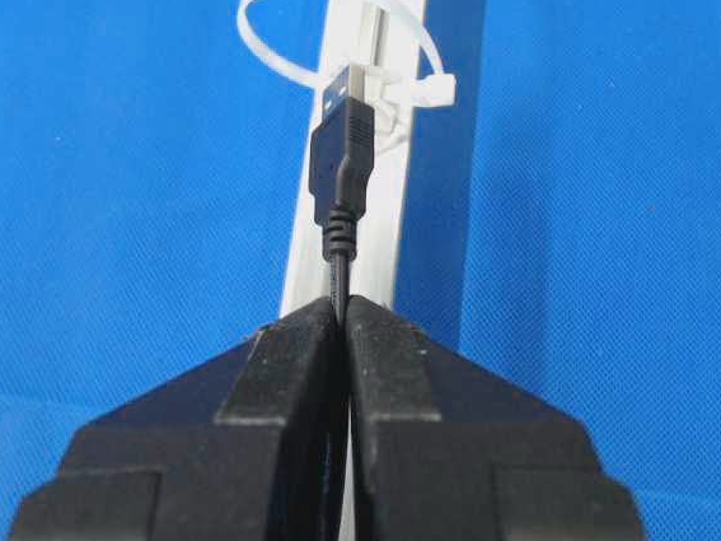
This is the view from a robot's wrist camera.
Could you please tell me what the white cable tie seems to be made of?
The white cable tie seems to be made of plastic.
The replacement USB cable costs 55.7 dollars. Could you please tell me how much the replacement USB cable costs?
55.7 dollars
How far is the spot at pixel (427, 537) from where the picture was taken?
7.6 centimeters
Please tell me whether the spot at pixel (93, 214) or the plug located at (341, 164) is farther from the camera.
the spot at pixel (93, 214)
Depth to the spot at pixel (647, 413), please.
23.9 centimeters
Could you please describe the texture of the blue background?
The blue background has a fine, woven-looking or dotted texture.
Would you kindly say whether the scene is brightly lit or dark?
The scene is fairly brightly lit.
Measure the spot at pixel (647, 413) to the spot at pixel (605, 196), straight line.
7.0 centimeters
